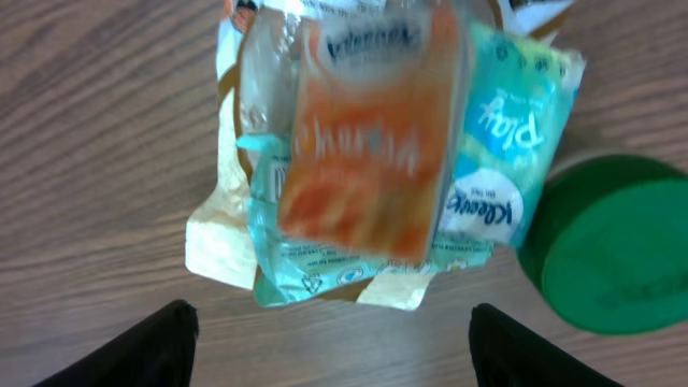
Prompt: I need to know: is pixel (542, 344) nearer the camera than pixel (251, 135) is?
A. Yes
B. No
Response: A

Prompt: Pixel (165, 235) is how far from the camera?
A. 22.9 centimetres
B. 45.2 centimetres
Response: A

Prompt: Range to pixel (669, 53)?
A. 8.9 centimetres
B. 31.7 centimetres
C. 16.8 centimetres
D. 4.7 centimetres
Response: C

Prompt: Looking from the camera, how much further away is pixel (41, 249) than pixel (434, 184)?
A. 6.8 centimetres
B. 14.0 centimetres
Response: B

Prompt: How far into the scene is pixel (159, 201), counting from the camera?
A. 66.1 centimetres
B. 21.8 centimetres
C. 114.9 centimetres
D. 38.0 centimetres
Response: B

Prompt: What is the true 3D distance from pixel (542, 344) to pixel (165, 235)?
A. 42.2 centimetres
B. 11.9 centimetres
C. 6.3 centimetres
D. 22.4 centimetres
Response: D

